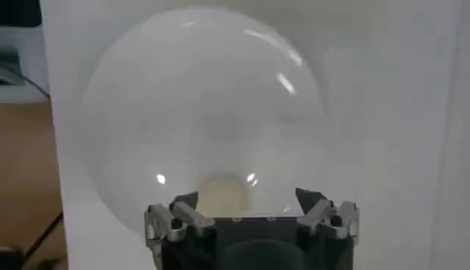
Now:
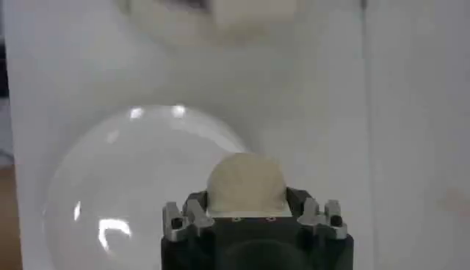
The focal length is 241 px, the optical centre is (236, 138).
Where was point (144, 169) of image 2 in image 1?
[188, 89]
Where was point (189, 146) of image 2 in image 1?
[242, 66]
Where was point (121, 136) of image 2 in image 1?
[165, 44]
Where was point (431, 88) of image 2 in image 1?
out of view
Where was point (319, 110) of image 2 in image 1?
[395, 40]
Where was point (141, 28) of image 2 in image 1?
out of view
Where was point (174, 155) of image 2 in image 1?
[223, 75]
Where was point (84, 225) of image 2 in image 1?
[122, 145]
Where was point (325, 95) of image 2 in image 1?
[405, 21]
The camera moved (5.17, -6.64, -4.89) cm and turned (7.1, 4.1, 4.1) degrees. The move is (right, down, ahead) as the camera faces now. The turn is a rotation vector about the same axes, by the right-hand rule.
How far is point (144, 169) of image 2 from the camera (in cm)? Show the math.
In image 1: (188, 89)
Lens distortion: small
Without the rotation = (188, 89) rotated by (-7.1, -4.1, -4.1) degrees = (168, 123)
Disparity in y = 123 - 169 = -46 px
Pixels from centre = 123 - 138 = -15 px
Depth = (focal length × move down - pixels from centre × move ahead) / disparity = (241 × (-6.64) - (-15) × (-4.89)) / (-46) = (-1600.24 - 73.35) / (-46) = -1673.59 / (-46) = 36.4 cm
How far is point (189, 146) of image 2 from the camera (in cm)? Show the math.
In image 1: (242, 66)
Lens distortion: small
Without the rotation = (242, 66) rotated by (-7.1, -4.1, -4.1) degrees = (221, 98)
Disparity in y = 98 - 146 = -48 px
Pixels from centre = 98 - 138 = -40 px
Depth = (focal length × move down - pixels from centre × move ahead) / disparity = (241 × (-6.64) - (-40) × (-4.89)) / (-48) = (-1600.24 - 195.6) / (-48) = -1795.84 / (-48) = 37.4 cm
